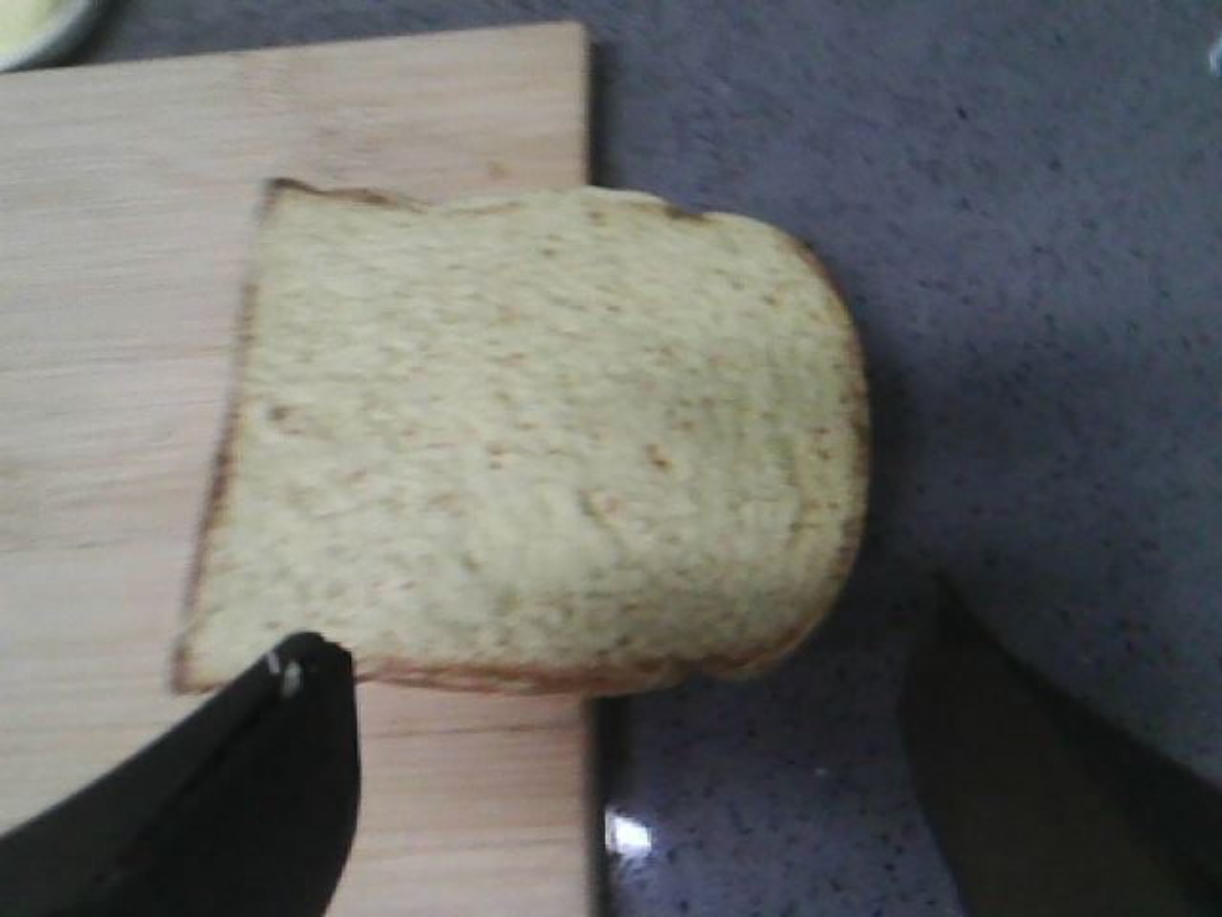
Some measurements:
> In photo terms, if a rope tied to the wooden cutting board at x=134, y=163 is pulled rightwards, does the wooden cutting board at x=134, y=163 move toward the centre or away from the centre?
toward the centre
> Which half of the picture (right or left) would you mask so that the part of the wooden cutting board at x=134, y=163 disappears?
left
